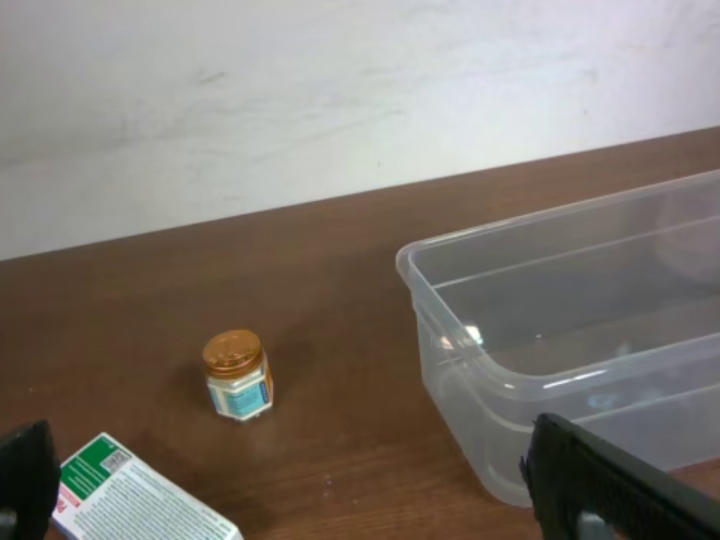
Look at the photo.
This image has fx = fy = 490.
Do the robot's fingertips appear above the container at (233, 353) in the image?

no

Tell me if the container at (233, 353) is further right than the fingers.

no

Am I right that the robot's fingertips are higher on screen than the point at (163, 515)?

yes

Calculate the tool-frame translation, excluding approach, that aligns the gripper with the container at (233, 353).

left 4.2 centimetres, down 11.3 centimetres

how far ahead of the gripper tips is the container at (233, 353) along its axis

approximately 18.9 centimetres

